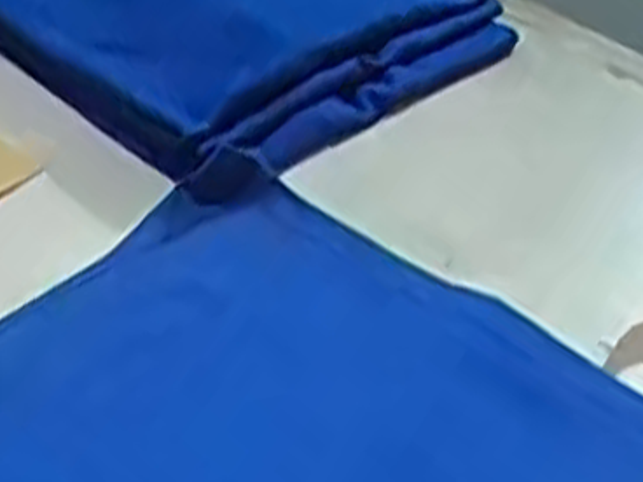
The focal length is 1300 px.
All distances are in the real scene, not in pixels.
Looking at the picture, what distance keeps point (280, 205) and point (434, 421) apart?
0.16 meters

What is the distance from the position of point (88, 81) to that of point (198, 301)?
0.631ft

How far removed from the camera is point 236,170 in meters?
0.71

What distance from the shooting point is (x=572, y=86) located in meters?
0.85

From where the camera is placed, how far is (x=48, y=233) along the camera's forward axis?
0.72 metres

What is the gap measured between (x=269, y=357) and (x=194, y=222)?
0.288ft

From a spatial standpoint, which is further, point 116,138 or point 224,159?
point 116,138

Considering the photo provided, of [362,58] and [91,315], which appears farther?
[362,58]

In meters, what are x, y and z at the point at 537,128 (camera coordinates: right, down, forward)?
(0.142, -0.074, 0.858)

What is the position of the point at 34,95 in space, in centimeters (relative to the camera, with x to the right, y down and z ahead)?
(-18.8, -9.5, 83.7)

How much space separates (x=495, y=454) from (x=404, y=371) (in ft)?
0.21

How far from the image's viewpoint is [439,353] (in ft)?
2.13

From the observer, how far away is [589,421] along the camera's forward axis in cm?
61.2

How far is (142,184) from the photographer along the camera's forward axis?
30.49 inches

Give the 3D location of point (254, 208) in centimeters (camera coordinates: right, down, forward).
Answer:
(-3.7, -1.8, 71.0)

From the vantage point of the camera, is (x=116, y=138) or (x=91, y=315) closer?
(x=91, y=315)

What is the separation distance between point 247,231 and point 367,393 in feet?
0.39

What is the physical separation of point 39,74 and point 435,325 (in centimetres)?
33.4

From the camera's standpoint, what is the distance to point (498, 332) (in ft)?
2.15

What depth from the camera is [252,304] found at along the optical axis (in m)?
0.69

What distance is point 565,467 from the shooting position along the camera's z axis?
1.981ft
